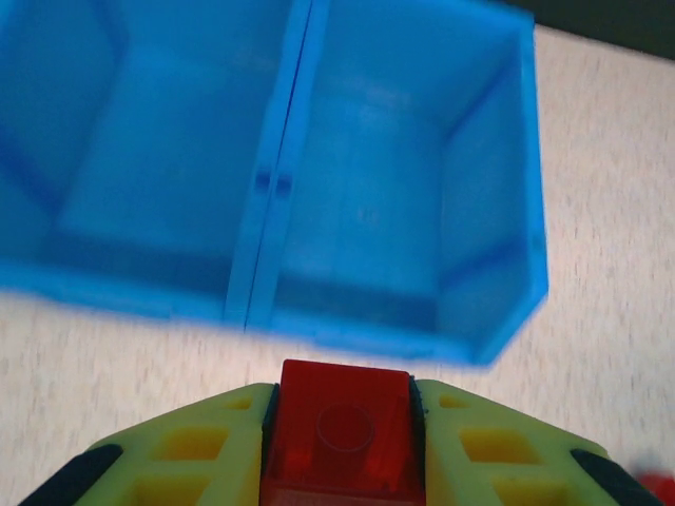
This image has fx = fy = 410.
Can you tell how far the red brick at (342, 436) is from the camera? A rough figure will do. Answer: approximately 7 centimeters
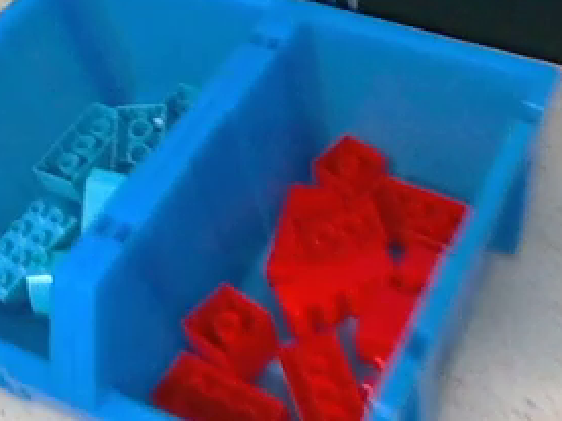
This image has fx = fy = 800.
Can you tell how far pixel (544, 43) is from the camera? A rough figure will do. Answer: approximately 55 centimeters
